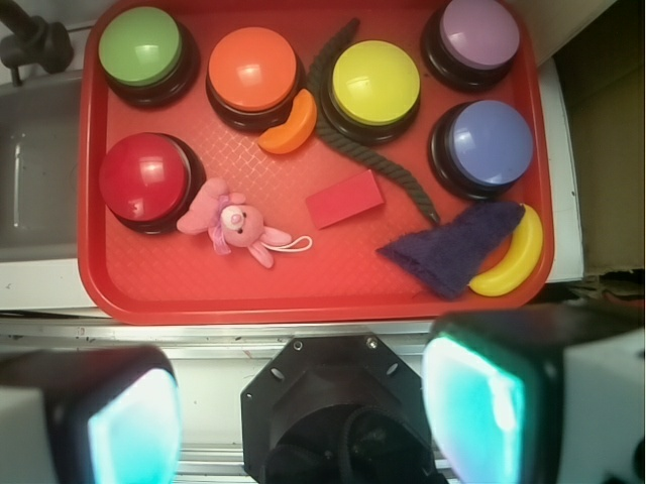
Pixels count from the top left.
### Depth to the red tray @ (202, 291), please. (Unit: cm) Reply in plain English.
That's 28.7 cm.

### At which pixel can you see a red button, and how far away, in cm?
(144, 178), 25.2 cm

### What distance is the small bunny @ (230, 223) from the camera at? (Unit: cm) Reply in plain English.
About 25.2 cm.

